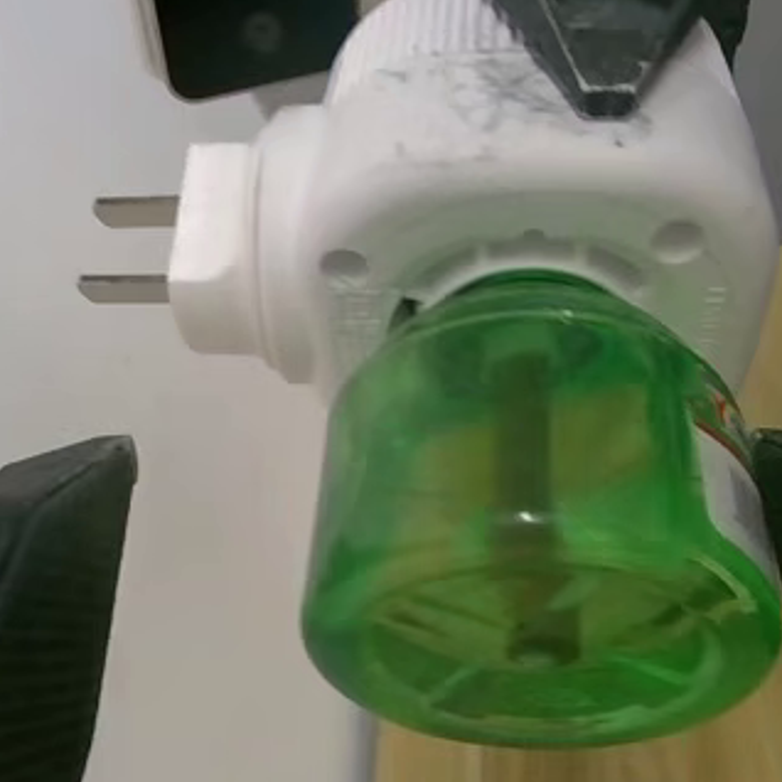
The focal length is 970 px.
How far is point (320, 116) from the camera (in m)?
0.12
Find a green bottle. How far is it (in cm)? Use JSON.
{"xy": [544, 569], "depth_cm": 8.3}
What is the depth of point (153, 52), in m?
0.18
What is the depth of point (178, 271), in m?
0.12
